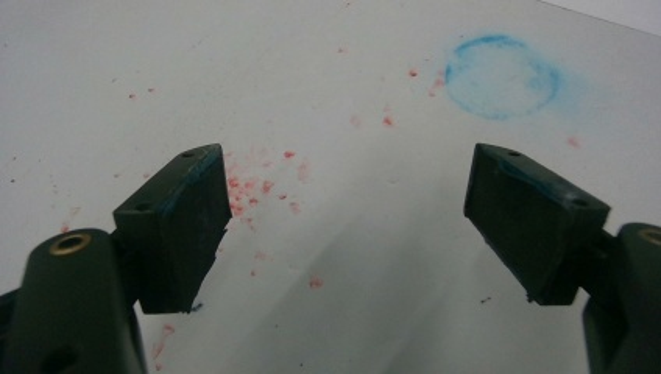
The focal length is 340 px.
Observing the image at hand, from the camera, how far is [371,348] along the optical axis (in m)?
0.11

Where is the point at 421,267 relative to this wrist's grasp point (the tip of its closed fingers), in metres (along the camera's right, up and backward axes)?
(0.027, -0.033, -0.011)

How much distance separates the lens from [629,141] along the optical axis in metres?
0.12

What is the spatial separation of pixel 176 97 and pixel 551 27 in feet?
0.62

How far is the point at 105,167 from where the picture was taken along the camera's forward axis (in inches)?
6.67

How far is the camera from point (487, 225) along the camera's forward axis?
9.5 centimetres

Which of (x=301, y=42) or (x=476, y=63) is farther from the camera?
(x=301, y=42)

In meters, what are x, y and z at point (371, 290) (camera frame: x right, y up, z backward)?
(0.014, -0.036, -0.118)

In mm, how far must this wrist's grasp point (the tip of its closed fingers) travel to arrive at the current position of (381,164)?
37

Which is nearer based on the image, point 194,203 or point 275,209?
point 194,203

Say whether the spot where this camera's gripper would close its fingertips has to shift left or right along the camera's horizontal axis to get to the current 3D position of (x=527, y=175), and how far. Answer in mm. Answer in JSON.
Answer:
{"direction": "right", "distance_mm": 42}

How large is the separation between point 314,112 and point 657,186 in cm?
13.2

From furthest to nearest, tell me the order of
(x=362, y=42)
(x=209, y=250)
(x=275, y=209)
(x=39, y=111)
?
(x=39, y=111), (x=362, y=42), (x=275, y=209), (x=209, y=250)

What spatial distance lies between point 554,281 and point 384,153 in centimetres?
8.1

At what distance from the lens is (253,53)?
188 mm

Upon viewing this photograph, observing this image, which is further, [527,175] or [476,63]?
[476,63]

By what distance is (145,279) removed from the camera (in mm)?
74

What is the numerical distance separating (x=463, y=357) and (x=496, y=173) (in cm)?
5.8

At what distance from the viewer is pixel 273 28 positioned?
19.5 cm

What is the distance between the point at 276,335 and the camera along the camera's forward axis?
0.12 metres

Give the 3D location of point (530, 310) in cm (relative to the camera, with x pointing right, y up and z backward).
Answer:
(6.3, -3.9, -10.6)

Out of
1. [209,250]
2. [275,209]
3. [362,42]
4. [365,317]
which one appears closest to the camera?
[209,250]

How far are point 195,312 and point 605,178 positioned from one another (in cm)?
15.7

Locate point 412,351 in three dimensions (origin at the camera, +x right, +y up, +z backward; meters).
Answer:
(0.026, -0.052, -0.107)

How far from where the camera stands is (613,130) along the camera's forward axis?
127mm

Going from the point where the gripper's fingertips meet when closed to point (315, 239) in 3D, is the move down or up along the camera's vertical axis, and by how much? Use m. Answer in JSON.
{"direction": "down", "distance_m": 0.025}

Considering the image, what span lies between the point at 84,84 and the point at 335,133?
167 mm
